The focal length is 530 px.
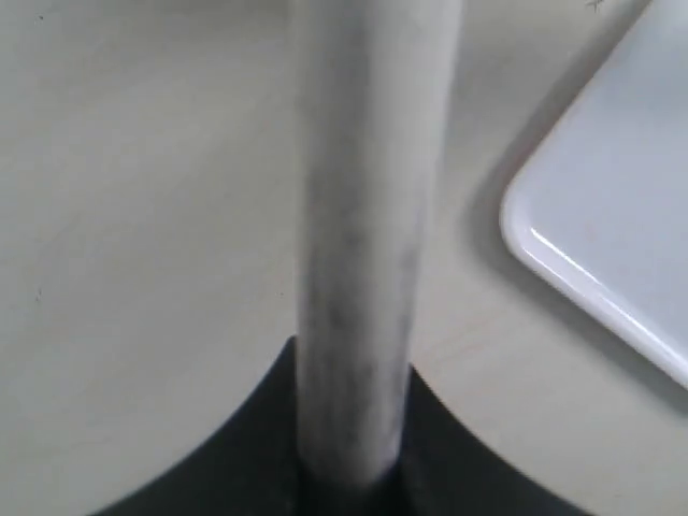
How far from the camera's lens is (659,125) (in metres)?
0.275

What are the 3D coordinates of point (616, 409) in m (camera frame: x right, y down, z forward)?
(0.154, 0.098, 0.299)

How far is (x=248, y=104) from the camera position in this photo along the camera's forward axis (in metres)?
0.262

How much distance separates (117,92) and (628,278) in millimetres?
279

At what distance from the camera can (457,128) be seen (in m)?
0.270

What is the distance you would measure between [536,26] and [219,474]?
0.861 feet

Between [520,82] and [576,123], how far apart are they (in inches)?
1.40

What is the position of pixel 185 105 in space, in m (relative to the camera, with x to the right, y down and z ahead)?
(-0.077, -0.063, 0.261)

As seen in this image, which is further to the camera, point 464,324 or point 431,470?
point 464,324

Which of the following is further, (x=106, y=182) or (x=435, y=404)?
(x=106, y=182)

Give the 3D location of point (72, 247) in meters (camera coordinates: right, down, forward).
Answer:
(-0.135, 0.007, 0.268)

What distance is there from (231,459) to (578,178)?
254 mm

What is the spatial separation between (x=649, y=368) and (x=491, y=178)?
0.140 meters

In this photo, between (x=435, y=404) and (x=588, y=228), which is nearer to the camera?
(x=435, y=404)

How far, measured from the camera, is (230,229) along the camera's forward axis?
27.1 centimetres

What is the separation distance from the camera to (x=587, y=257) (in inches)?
11.15

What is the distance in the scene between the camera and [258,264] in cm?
27.5

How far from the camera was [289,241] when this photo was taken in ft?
0.898

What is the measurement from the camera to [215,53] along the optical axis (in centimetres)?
25.8

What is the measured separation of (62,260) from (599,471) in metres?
0.314

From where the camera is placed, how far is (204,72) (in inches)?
10.18
